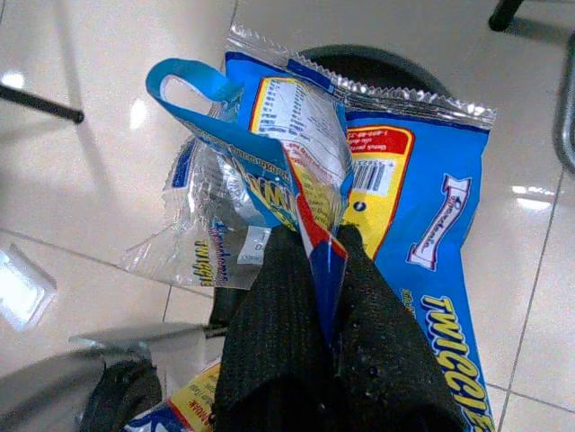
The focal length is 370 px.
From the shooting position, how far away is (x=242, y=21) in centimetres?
64.2

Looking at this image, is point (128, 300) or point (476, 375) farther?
point (128, 300)

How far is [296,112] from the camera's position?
113 millimetres

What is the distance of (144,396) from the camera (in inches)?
12.22

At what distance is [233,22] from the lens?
0.65m

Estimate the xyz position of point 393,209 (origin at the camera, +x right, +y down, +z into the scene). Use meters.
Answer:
(0.037, -0.001, 0.125)

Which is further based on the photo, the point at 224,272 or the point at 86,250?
the point at 86,250

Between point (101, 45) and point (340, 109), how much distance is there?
2.477 ft

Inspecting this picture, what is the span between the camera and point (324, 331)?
64 mm

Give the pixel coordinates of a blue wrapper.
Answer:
(395, 207)

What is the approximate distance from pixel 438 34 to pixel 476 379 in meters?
0.59

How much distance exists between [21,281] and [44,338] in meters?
0.12

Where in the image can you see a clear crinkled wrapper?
[202, 238]

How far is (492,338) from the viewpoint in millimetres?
525

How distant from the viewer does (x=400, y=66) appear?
31.1 cm

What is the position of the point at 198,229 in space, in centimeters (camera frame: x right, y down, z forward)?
(-2.9, 0.6, 12.1)

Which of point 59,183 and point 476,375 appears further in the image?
point 59,183

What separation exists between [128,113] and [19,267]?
1.272 feet

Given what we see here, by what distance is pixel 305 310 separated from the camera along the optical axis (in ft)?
0.21
